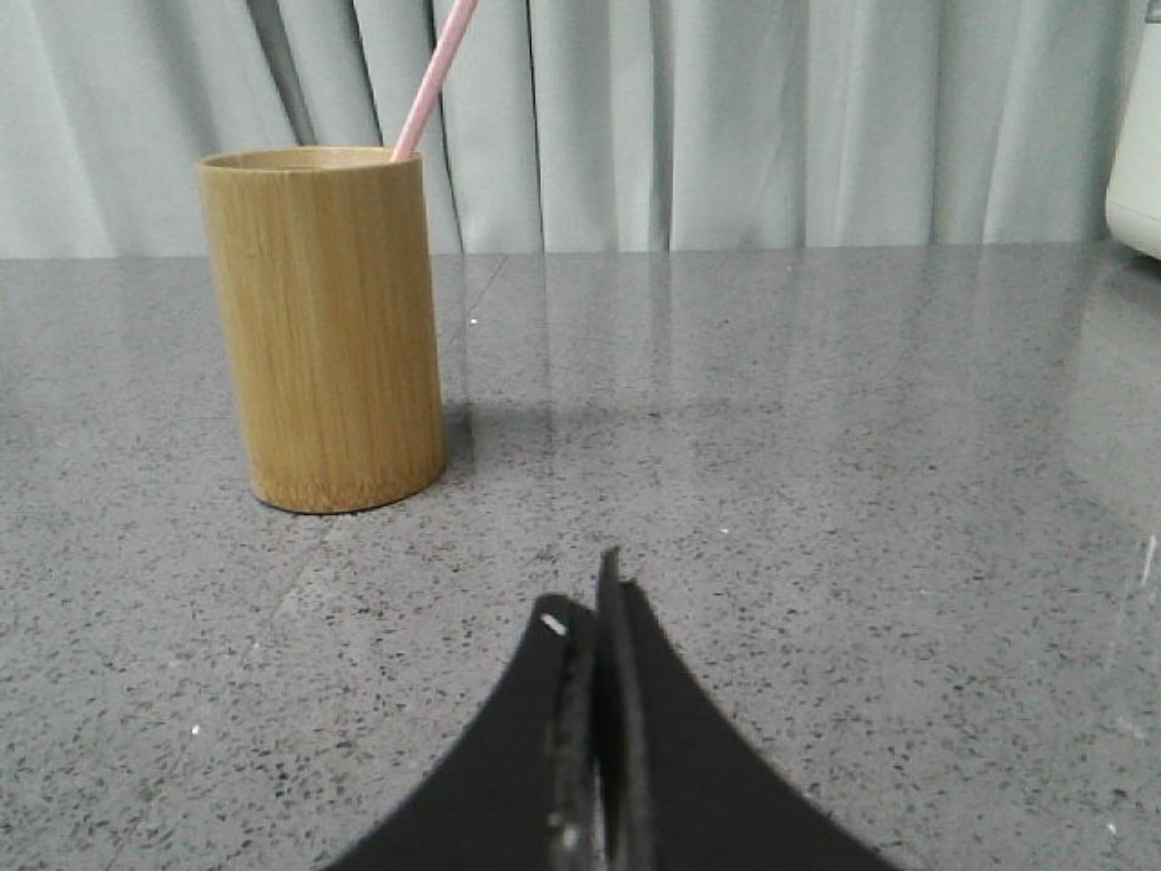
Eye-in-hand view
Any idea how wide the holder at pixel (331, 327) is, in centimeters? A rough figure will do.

8 centimeters.

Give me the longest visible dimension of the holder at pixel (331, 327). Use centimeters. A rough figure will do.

15 centimeters.

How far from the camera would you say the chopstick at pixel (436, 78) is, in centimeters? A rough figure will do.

33 centimeters.

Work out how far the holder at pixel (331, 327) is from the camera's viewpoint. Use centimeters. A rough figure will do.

32 centimeters.

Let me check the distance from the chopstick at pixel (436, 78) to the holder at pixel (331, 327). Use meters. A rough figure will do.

0.10 meters.

